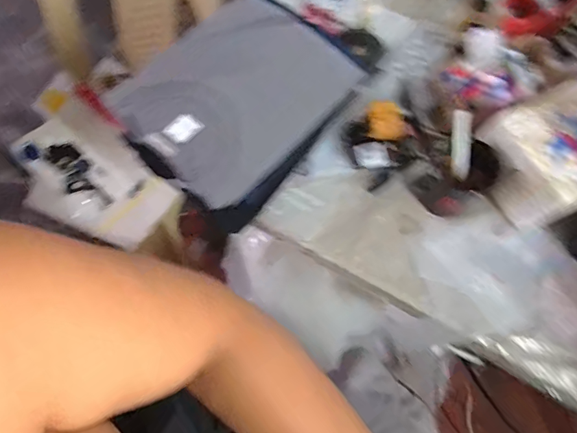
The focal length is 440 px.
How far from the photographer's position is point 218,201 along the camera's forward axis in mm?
537

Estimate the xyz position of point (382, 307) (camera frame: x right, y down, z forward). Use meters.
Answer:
(0.191, 0.187, 0.934)

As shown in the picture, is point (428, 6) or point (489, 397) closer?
point (428, 6)

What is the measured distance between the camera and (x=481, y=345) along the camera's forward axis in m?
0.64

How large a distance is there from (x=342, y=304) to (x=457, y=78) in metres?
0.49

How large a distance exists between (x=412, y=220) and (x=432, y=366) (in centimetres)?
37.1

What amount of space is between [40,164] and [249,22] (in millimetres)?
760

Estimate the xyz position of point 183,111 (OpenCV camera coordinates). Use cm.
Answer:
(-13.9, -13.9, 55.9)

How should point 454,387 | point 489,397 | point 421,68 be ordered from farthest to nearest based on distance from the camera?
point 489,397
point 454,387
point 421,68

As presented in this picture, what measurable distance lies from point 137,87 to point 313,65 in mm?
246

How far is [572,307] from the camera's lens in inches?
24.94

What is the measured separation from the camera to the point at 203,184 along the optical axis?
53.7 cm

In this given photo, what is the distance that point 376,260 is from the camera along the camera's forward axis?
25.98 inches

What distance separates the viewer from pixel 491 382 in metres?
1.53

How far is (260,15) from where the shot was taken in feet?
1.97

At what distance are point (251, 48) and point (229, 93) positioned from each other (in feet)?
0.23

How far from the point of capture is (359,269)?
26.05 inches

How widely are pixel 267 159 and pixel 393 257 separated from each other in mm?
246

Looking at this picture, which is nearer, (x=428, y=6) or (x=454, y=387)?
(x=428, y=6)

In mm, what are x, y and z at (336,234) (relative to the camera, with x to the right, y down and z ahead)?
(71, 27, 666)

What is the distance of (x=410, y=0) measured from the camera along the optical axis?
833 millimetres

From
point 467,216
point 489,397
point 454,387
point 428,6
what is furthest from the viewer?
point 489,397

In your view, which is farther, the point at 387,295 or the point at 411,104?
the point at 411,104
